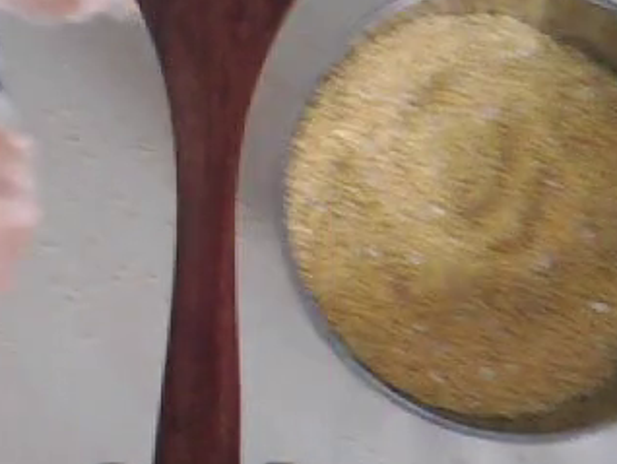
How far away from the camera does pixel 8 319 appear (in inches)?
13.08

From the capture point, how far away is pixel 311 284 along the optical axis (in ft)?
0.970

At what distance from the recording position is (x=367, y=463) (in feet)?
1.109

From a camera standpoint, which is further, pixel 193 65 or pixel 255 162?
pixel 255 162

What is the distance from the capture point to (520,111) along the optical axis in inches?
12.69

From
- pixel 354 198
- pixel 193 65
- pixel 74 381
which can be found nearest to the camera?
pixel 193 65

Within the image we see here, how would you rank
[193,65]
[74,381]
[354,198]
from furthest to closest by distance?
[74,381] → [354,198] → [193,65]

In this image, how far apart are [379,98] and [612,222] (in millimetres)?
83

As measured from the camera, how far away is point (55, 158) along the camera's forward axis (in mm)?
344

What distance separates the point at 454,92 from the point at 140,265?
0.403 feet

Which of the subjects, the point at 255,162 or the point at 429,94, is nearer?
the point at 429,94

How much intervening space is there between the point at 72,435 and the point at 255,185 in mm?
111

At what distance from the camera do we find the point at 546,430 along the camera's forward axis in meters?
0.285

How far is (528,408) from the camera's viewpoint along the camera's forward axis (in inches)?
12.00

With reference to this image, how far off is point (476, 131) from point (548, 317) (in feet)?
0.210

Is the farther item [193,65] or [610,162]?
[610,162]

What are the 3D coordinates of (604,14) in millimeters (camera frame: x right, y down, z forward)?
(88, -65, 306)

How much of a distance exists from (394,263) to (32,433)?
0.140m

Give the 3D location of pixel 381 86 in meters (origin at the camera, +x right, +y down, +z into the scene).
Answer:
(0.023, -0.046, 0.310)

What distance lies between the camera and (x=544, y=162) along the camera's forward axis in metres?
0.322

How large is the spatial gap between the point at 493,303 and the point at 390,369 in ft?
0.139

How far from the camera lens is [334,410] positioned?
1.115ft

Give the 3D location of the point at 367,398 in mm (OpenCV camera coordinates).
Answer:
(21, 59, 342)
